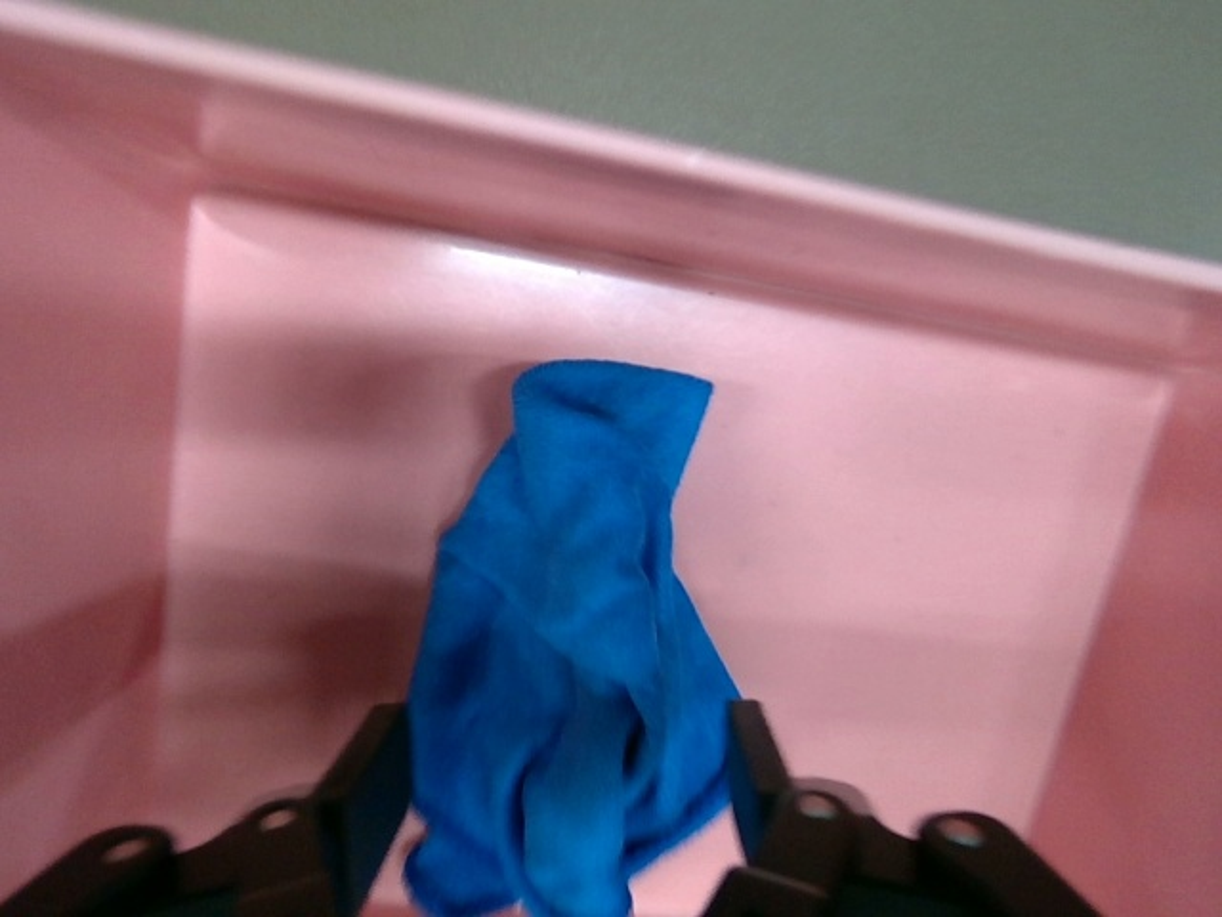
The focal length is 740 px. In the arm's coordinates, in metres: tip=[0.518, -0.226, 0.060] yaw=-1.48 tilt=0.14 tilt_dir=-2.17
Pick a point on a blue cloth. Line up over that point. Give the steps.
Blue cloth: pixel (569, 682)
Spot straight below the gripper: (562, 683)
Offset right in the image: about 0.002 m
Offset up in the image: about 0.000 m
Image right, in the arm's axes = (cos(yaw), sin(yaw)) = (cos(-1.48), sin(-1.48)) = (0.091, -0.996)
Image up, in the arm's axes = (-sin(yaw), cos(yaw)) = (0.996, 0.091)
Move = offset right * image right + offset up * image up = 0.002 * (0.091, -0.996) + 0.000 * (0.996, 0.091) = (0.000, -0.002) m
New position = tip + move = (0.518, -0.226) + (0.000, -0.002) = (0.518, -0.228) m
Distance to move = sqrt(0.000^2 + (-0.002)^2) = 0.002 m
Lined up before moving (within 0.02 m)? 0.002 < 0.02, so yes
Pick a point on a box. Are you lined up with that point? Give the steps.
Box: pixel (287, 276)
Spot straight below the gripper: (562, 683)
Offset right in the image: about -0.070 m
Offset up in the image: about 0.102 m
Image right, in the arm's axes = (cos(yaw), sin(yaw)) = (cos(-1.48), sin(-1.48)) = (0.091, -0.996)
Image up, in the arm's axes = (-sin(yaw), cos(yaw)) = (0.996, 0.091)
Move = offset right * image right + offset up * image up = -0.070 * (0.091, -0.996) + 0.102 * (0.996, 0.091) = (0.095, 0.079) m
New position = tip + move = (0.518, -0.226) + (0.095, 0.079) = (0.613, -0.147) m
Distance to move = sqrt(0.095^2 + 0.079^2) = 0.124 m
Lined up (within 0.02 m)? 0.124 >= 0.02, so no
